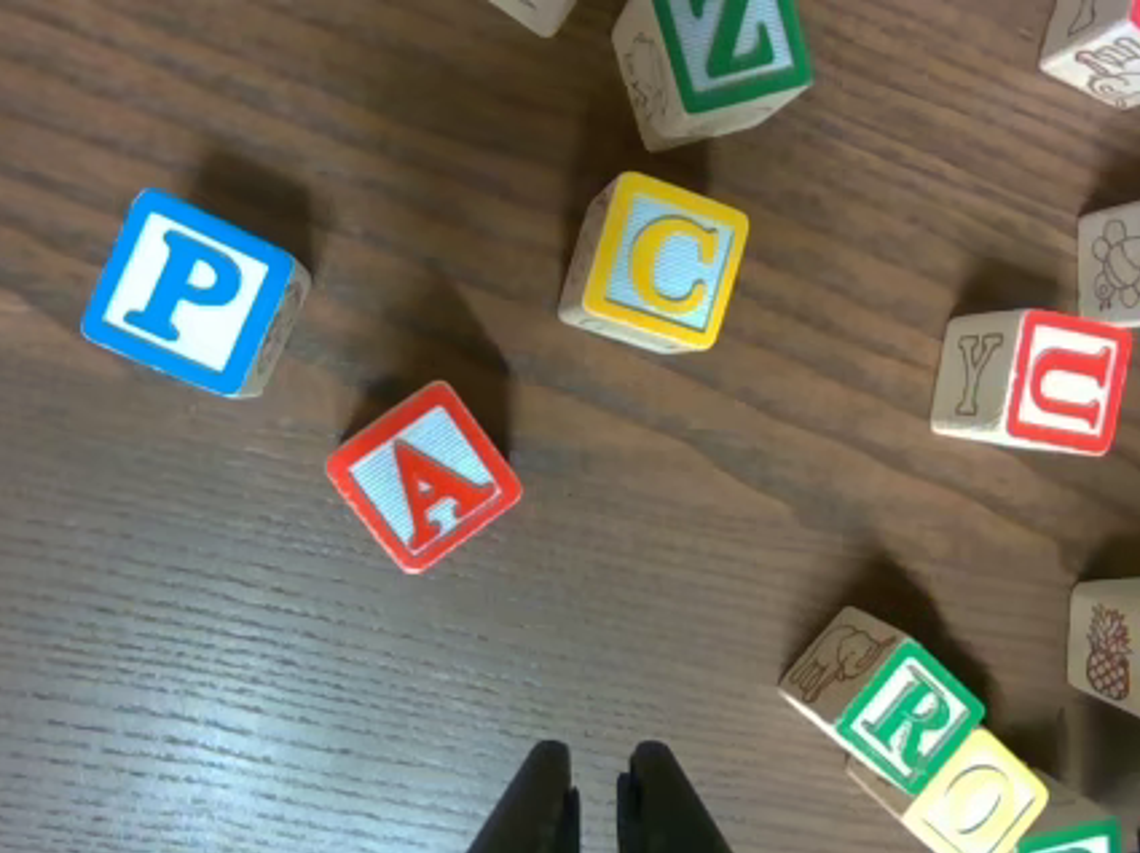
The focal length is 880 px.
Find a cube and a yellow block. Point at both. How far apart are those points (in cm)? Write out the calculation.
Cube: pixel (1034, 363), depth ~ 19.8 cm
Yellow block: pixel (980, 803), depth ~ 20.8 cm
Difference in the image plane ~ 10.4 cm
Depth difference = 20.8 - 19.8 = 1.0 cm
Total distance = sqrt(difference in the image plane**2 + depth difference**2) = sqrt(10.4**2 + 1.0**2) = 10.4 cm
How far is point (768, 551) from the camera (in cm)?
22.2
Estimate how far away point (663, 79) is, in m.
0.18
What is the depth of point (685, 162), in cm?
20.7
